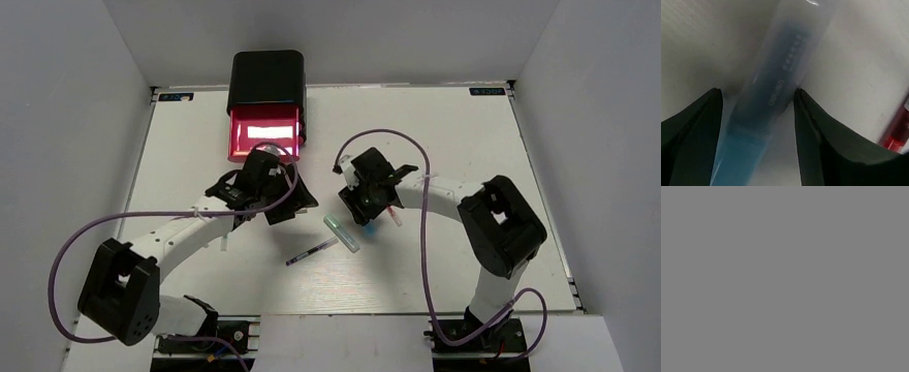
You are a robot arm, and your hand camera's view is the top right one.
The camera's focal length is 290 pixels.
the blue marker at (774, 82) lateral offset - 8 mm to the right
